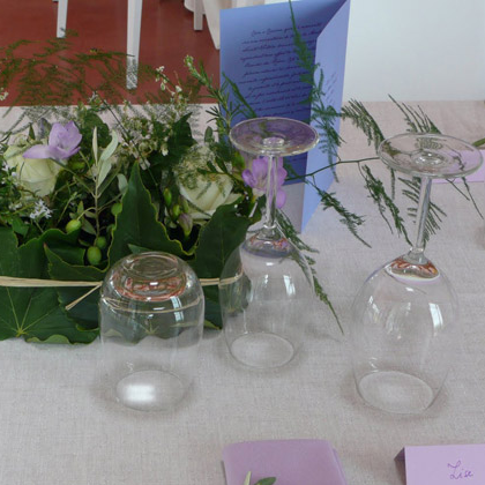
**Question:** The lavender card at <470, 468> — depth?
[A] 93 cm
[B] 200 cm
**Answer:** A

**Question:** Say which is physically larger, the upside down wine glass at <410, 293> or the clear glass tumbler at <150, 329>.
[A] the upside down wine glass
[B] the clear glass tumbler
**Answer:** A

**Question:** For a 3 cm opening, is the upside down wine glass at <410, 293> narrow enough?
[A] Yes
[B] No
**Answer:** B

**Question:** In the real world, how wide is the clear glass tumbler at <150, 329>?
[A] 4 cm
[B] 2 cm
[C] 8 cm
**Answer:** C

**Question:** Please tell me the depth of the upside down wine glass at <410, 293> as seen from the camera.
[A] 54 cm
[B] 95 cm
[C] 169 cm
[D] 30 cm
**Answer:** B

